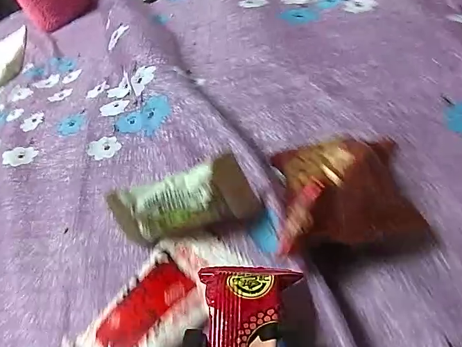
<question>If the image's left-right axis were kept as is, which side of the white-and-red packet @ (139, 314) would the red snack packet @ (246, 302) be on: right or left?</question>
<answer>right</answer>
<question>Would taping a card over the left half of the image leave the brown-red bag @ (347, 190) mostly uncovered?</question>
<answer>yes</answer>
